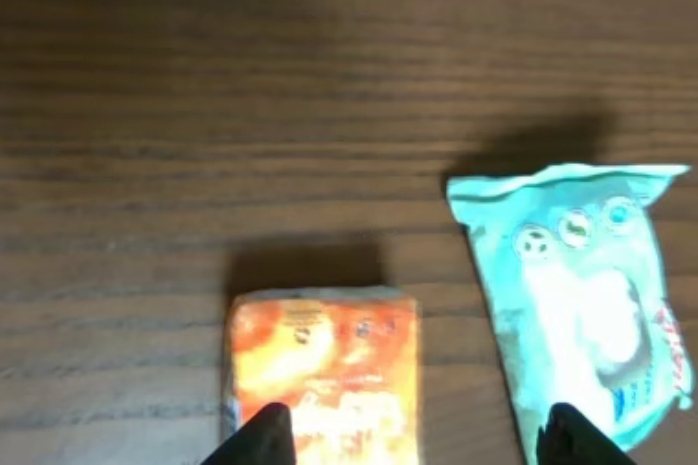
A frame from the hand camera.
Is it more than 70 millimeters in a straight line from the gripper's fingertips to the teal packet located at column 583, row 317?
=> Yes.
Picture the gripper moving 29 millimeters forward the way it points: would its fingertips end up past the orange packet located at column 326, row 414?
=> No.
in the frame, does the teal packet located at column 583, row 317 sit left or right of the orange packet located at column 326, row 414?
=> right
